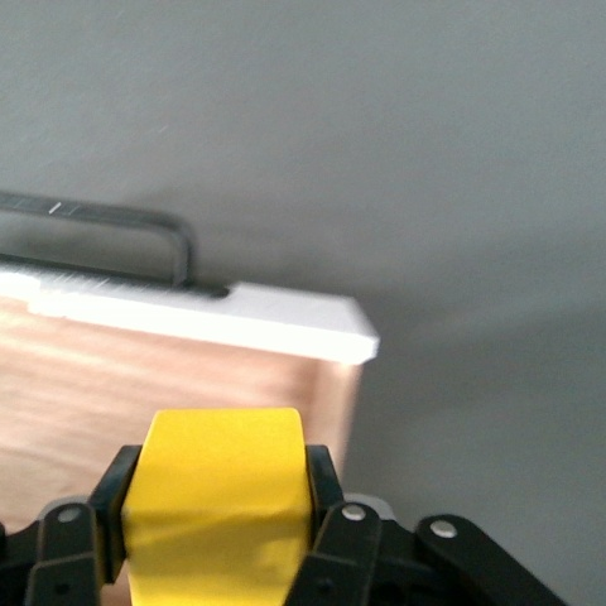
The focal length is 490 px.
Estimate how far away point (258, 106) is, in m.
0.342
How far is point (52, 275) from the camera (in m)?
0.222
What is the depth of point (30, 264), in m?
0.251
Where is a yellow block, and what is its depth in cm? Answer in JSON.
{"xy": [219, 508], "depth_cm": 12.1}
